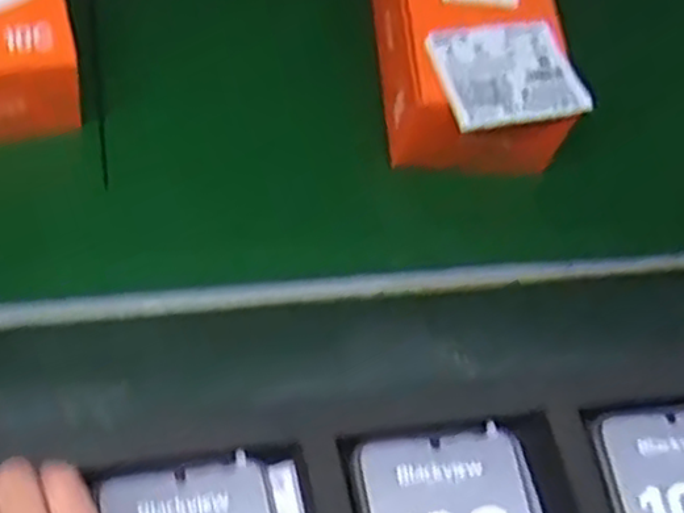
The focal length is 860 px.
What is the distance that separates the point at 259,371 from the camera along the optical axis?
0.46 m

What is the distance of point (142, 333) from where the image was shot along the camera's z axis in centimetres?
46.6

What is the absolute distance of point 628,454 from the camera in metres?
0.42

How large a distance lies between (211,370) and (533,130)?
0.801 feet

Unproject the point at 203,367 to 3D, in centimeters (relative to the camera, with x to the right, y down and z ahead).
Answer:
(-7.5, 6.0, 45.8)

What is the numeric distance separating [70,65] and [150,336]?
0.17 m

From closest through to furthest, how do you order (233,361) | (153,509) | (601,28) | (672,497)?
(153,509)
(672,497)
(233,361)
(601,28)

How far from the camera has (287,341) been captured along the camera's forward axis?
1.568ft

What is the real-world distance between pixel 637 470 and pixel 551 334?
10.3 cm

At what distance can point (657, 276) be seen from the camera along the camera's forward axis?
1.813 feet

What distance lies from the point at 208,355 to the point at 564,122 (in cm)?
25.8

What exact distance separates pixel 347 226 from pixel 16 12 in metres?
0.25

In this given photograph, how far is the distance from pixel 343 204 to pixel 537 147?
123mm

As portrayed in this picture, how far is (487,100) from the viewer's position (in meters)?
0.55

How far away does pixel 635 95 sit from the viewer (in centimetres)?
110.7

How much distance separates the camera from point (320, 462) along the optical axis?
1.234ft

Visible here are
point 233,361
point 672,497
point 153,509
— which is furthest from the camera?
point 233,361

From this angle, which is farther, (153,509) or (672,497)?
(672,497)

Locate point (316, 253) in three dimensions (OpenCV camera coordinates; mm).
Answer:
(-19, -1, 601)

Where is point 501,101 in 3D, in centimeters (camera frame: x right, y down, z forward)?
(9.1, -8.9, 55.4)

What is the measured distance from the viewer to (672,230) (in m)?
1.11
